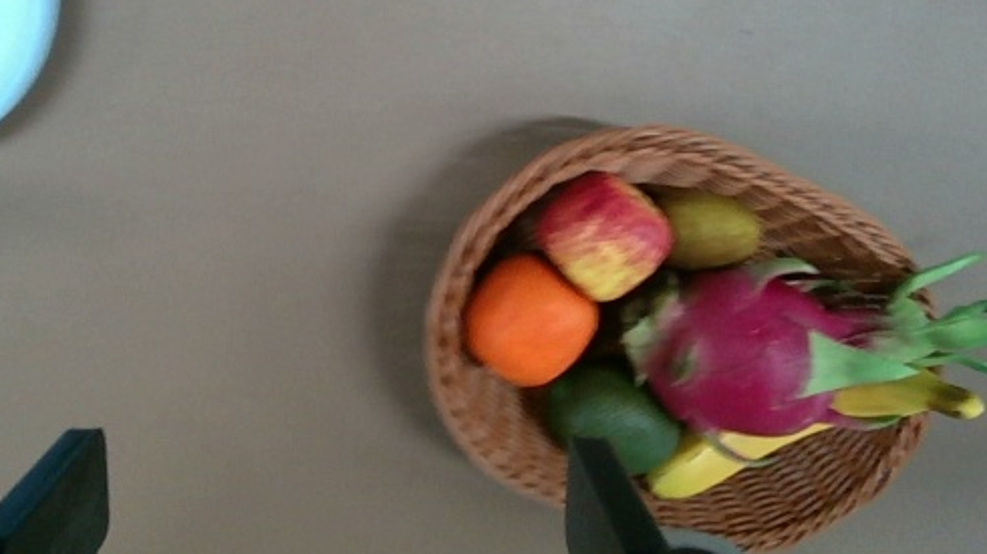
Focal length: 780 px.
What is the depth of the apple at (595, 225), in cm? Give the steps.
True span ≈ 6.8 cm
Endpoints: (559, 189), (646, 276)
Span in the image = √((646 − 559)² + (276 − 189)²) = 123 px
Distance = focal length × true span / span in the image = 780 × 6.8 / 123 = 43.1 cm
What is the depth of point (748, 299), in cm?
44.1
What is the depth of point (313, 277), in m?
0.495
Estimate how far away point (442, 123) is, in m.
0.485
